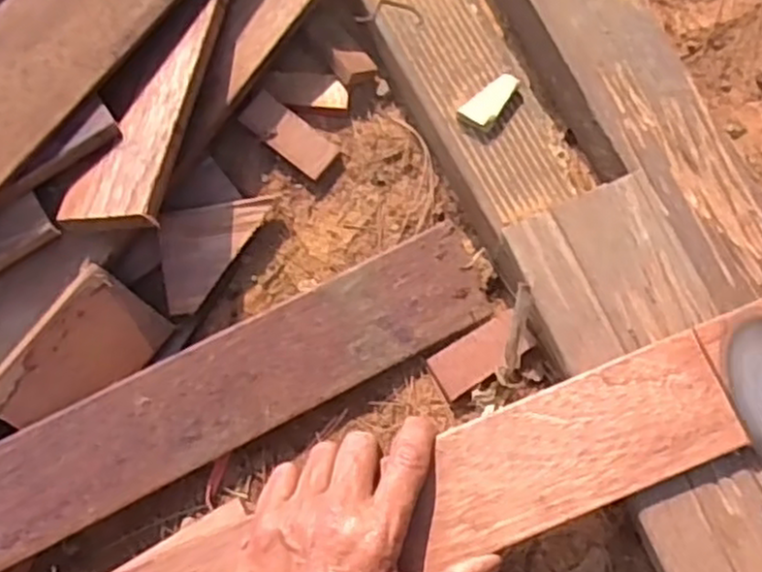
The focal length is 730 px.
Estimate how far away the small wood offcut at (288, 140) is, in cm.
48.6
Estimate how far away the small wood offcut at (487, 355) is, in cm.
45.5
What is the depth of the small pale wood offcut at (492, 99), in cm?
45.5
